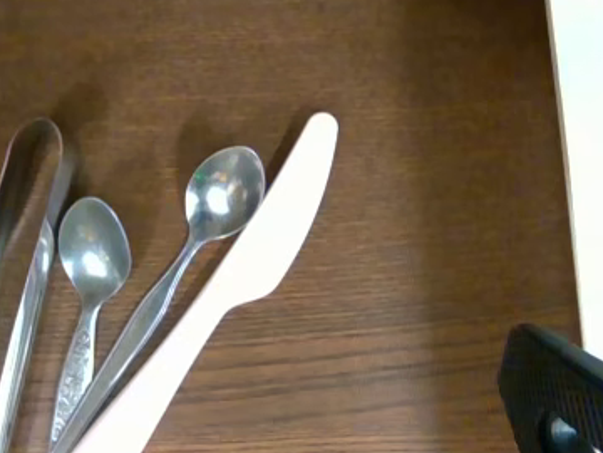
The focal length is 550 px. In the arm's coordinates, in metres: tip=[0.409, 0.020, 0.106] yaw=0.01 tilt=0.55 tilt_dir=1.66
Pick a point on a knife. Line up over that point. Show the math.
Knife: at (255, 264)
Spot straight below the gripper: (257, 281)
Offset right in the image ≈ -0.001 m
Offset up in the image ≈ 0.006 m
Image right, in the arm's axes = (cos(yaw), sin(yaw)) = (cos(0.01), sin(0.01)) = (1.000, 0.010)
Image up, in the arm's axes = (-sin(yaw), cos(yaw)) = (-0.010, 1.000)
Move = offset right × image right + offset up × image up = -0.001 × (1.000, 0.010) + 0.006 × (-0.010, 1.000) = (-0.001, 0.006) m
Goal = tip + move = (0.409, 0.020) + (-0.001, 0.006) = (0.408, 0.026) m
Distance to move = √((-0.001)² + 0.006²) = 0.006 m
Lined up before the move (within 0.02 m)? 0.006 < 0.02, so yes
